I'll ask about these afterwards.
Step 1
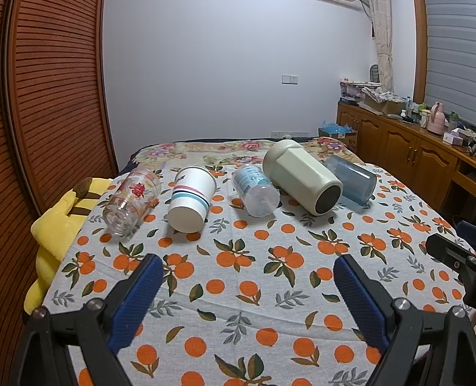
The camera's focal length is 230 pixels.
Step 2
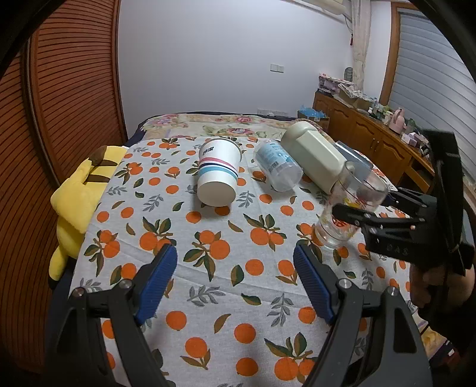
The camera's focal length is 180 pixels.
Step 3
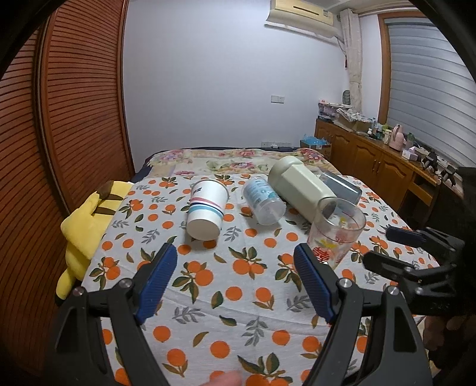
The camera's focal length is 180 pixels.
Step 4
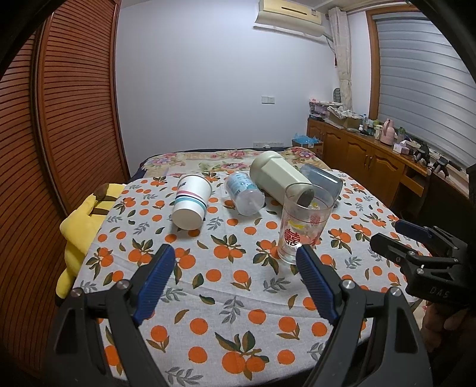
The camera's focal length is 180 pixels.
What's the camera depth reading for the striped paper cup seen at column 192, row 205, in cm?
~29 centimeters
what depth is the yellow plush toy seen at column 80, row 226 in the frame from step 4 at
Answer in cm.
~37 centimeters
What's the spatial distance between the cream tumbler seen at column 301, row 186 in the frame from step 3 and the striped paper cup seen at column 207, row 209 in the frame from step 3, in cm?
~17 centimeters
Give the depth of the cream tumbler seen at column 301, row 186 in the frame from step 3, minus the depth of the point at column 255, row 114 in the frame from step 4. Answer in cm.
-171 centimeters
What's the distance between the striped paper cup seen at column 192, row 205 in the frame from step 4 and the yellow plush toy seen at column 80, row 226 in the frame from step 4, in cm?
~38 centimeters
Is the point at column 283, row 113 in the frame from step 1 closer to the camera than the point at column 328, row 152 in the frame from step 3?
No
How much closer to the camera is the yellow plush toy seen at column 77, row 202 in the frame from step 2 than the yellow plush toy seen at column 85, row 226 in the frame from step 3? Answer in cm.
5 centimeters
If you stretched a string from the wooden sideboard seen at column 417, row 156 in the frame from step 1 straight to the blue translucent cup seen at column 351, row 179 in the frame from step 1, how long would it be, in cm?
~133 centimeters
